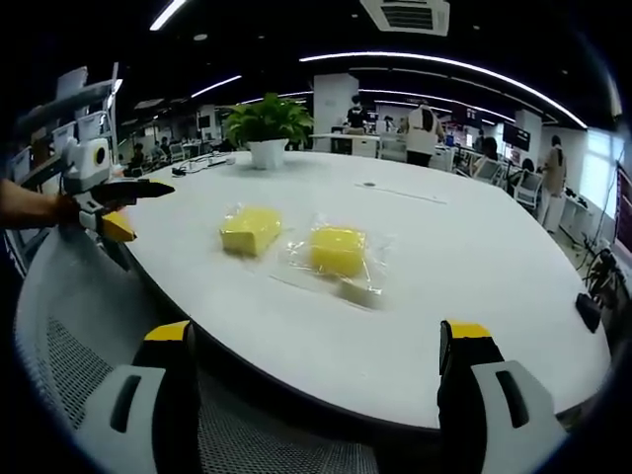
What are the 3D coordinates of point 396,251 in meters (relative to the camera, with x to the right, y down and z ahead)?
(0.130, 0.030, 0.326)

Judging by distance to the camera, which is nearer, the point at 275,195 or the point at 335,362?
the point at 335,362

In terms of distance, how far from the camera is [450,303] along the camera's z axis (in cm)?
21.9

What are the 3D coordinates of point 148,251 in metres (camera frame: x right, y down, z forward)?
(-0.341, 0.037, 0.318)

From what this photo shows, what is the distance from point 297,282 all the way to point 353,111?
439.6cm

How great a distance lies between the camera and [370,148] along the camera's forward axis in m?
3.012

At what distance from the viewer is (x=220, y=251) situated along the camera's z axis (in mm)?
326

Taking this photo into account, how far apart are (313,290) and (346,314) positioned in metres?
0.054

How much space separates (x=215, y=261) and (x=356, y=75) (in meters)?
6.760

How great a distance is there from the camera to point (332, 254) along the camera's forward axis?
0.265 m

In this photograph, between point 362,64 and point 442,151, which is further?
point 362,64

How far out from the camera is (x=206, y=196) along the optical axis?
58.2cm

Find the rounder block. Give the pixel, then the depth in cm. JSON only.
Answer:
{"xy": [338, 249], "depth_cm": 26.4}

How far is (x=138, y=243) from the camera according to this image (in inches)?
13.51

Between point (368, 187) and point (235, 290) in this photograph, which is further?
point (368, 187)

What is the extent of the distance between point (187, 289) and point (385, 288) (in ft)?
0.892

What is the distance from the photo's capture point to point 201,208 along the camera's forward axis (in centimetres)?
49.4

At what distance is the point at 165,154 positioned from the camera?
177.03 inches

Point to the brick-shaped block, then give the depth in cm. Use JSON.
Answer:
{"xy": [251, 230], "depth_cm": 30.5}

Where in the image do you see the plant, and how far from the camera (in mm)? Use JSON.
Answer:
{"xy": [268, 128], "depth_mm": 733}
